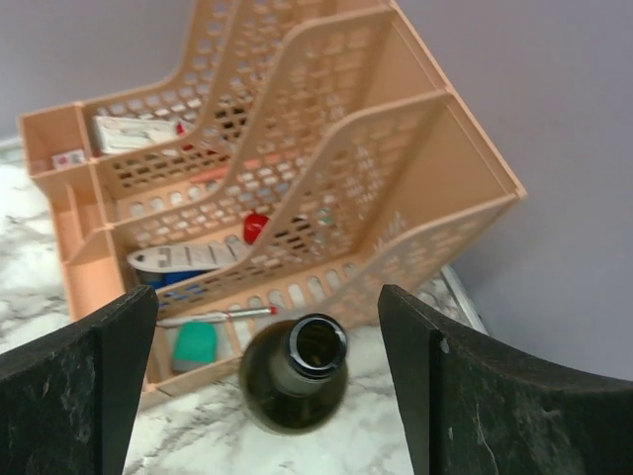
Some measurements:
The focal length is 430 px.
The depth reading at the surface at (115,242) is 40.1 cm.
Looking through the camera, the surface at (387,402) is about 45.9 cm away.
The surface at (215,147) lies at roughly 50.8 cm from the camera.
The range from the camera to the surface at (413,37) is 29.9 cm.
